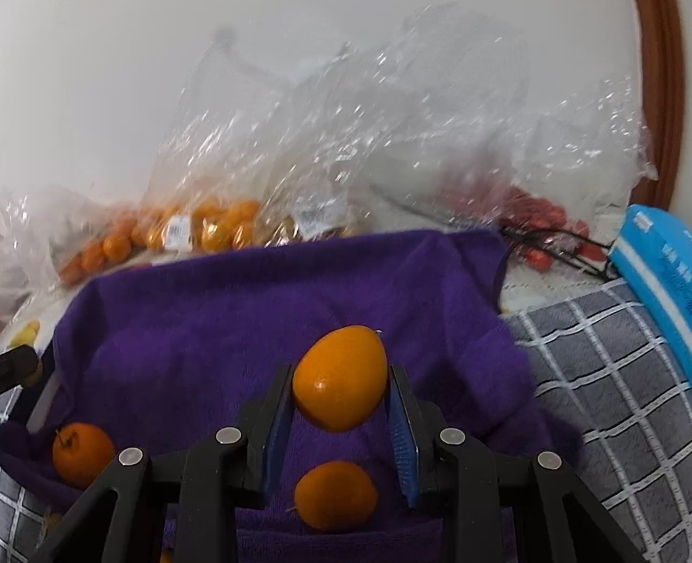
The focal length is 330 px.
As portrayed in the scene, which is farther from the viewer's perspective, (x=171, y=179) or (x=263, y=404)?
(x=171, y=179)

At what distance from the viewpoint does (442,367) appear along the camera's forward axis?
17.6 cm

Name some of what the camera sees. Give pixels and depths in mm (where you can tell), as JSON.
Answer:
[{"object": "larger bright orange", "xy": [339, 378], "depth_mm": 103}, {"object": "grey checked cloth", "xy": [627, 407]}, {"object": "blue tissue pack", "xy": [686, 294]}]

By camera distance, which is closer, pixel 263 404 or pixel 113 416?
pixel 263 404

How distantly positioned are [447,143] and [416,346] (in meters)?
0.15

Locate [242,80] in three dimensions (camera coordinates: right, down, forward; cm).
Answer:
(-9.7, -19.2, 26.0)

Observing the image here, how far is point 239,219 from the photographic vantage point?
320mm

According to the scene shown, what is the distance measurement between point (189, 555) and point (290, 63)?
0.41 metres

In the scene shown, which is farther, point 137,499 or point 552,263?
point 552,263

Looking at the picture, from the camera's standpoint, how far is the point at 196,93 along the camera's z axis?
265 millimetres

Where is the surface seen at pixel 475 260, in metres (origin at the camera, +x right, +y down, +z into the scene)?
(0.102, -0.017, 0.246)

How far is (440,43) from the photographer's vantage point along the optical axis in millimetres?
140

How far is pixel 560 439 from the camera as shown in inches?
4.81

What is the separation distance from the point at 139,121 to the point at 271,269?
1.023 feet

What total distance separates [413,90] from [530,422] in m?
0.20

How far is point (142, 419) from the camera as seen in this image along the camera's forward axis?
0.17 meters

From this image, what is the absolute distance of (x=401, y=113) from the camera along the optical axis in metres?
0.22

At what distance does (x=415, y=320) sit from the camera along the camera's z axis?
0.21 metres
